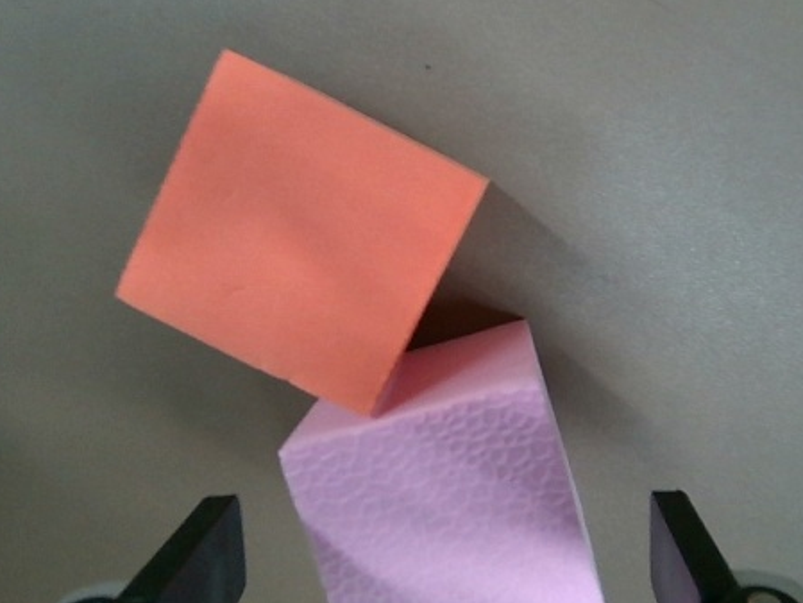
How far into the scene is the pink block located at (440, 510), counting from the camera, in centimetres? 14.7 centimetres
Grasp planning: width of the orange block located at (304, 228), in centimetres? 6.1 centimetres
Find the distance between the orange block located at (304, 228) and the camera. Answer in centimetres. 14.6 centimetres
